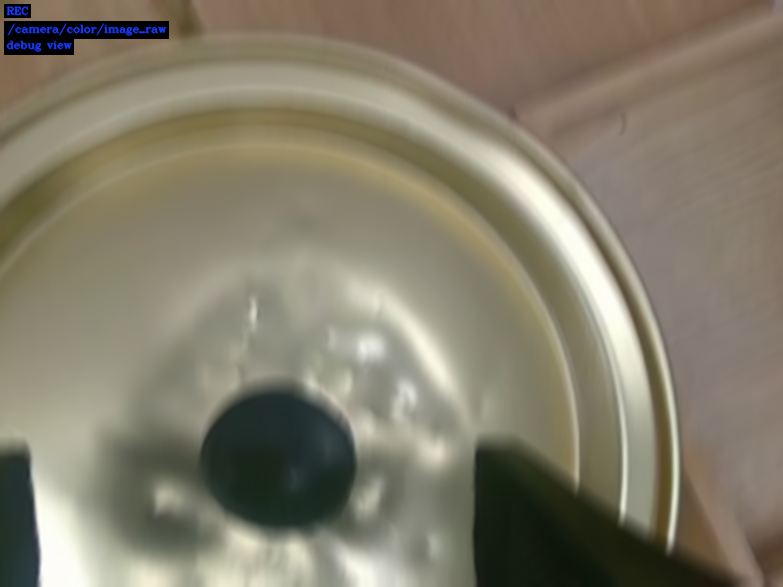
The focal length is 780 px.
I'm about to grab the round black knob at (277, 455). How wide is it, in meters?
Around 0.029 m.
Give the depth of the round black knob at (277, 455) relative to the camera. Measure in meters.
Around 0.138 m.
